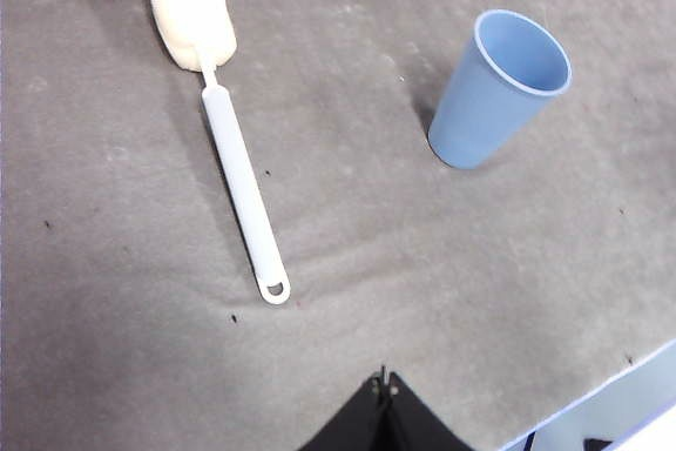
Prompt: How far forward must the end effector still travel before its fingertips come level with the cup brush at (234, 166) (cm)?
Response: 26 centimetres

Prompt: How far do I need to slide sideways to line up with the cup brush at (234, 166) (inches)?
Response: 4 inches to the left

